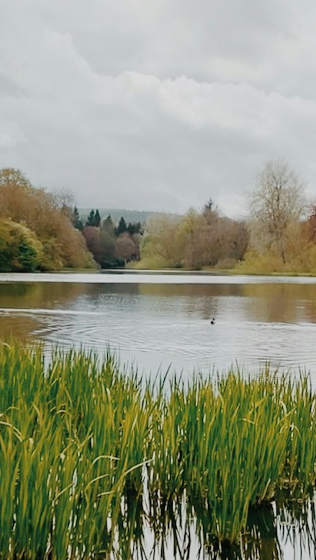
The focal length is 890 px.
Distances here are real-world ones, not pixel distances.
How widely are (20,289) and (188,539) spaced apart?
4057 cm

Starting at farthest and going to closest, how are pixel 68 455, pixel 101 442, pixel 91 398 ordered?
1. pixel 91 398
2. pixel 101 442
3. pixel 68 455

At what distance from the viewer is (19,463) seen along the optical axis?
500 centimetres

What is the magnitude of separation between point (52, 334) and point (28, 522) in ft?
53.9

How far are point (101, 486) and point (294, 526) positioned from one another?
64.7 inches

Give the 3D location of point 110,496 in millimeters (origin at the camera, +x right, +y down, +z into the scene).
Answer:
(-277, 1262, 5197)

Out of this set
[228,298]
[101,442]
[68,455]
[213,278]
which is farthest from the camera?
[213,278]

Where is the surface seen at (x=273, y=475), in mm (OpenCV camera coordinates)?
(886, 1497, 6733)

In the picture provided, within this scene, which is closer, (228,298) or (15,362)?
(15,362)

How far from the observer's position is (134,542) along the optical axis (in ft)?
19.8

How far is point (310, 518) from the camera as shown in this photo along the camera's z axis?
6715 millimetres

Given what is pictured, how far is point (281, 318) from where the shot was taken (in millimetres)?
28442

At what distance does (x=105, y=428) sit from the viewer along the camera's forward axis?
6568 mm

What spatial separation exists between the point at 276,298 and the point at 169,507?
34612 mm

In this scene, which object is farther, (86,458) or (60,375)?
(60,375)

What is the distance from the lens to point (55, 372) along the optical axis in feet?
29.7

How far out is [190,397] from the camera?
7.37 m

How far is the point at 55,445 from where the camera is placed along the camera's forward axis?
5.67m

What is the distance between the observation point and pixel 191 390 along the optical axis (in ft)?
25.0

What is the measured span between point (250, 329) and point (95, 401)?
16846 millimetres

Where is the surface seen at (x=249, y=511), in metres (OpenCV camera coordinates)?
(0.70, 1.77, 6.73)

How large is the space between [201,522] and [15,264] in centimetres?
7231

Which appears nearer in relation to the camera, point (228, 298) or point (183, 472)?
point (183, 472)
